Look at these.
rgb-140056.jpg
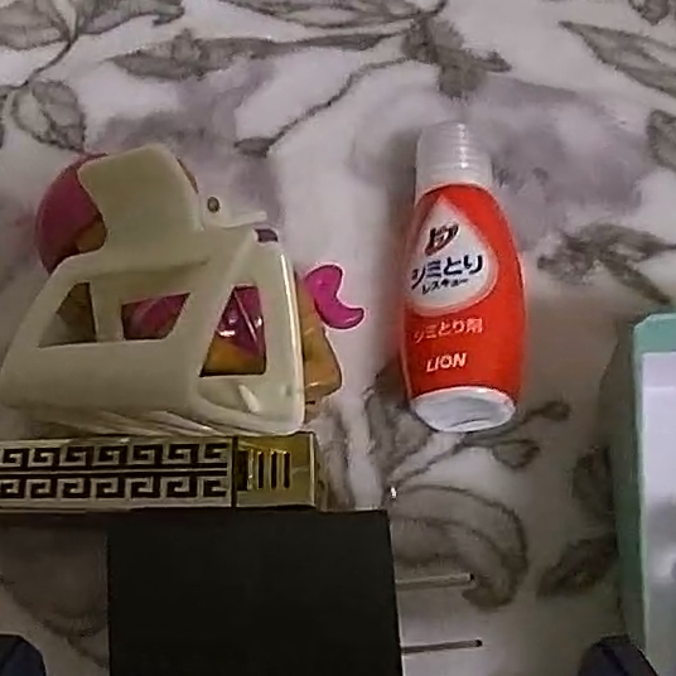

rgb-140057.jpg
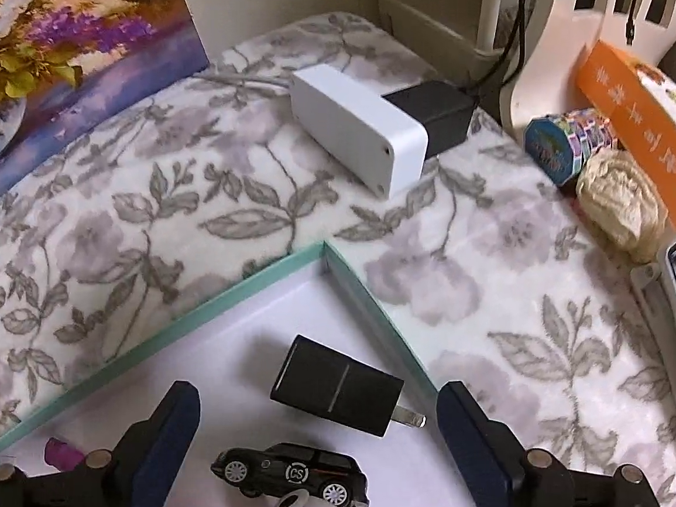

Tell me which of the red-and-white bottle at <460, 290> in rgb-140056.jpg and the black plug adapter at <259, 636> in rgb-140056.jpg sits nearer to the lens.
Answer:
The black plug adapter
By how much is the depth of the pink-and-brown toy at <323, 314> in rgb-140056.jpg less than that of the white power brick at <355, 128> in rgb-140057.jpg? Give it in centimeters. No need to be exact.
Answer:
4 centimeters
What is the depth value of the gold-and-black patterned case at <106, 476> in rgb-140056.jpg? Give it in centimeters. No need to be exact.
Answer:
15 centimeters
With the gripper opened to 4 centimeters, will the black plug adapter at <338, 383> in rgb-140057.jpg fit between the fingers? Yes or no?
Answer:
Yes
